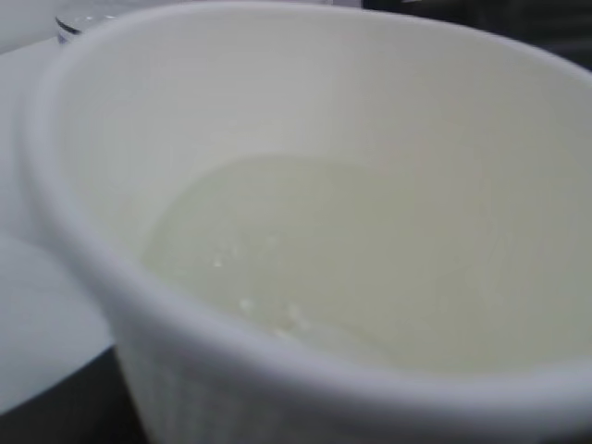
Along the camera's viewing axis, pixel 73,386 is 0.08 meters out.
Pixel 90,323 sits 0.22 meters from the camera.
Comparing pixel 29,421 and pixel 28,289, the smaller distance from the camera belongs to pixel 29,421.
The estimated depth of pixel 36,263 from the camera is 0.25 meters.
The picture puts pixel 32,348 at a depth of 0.21 meters.
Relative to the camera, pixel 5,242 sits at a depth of 0.26 meters.
